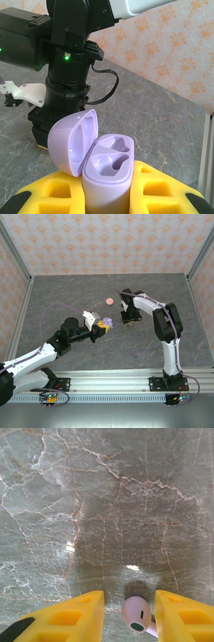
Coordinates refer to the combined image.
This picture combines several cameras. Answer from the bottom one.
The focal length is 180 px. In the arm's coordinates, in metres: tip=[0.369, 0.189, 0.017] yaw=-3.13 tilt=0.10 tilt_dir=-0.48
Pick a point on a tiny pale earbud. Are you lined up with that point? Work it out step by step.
Tiny pale earbud: at (135, 613)
Spot straight below the gripper: (129, 598)
Gap right in the image: about 0.004 m
Gap up in the image: about -0.001 m
Image right, in the arm's axes = (cos(yaw), sin(yaw)) = (cos(-3.13), sin(-3.13)) = (-1.000, -0.012)
Image up, in the arm's axes = (-sin(yaw), cos(yaw)) = (0.012, -1.000)
Move = gap right * image right + gap up * image up = 0.004 * (-1.000, -0.012) + (-0.001) * (0.012, -1.000) = (-0.004, 0.001) m
Goal = tip + move = (0.369, 0.189) + (-0.004, 0.001) = (0.365, 0.190) m
Distance to move = sqrt((-0.004)^2 + 0.001^2) = 0.004 m
Lined up (within 0.02 m)? 0.004 < 0.02, so yes
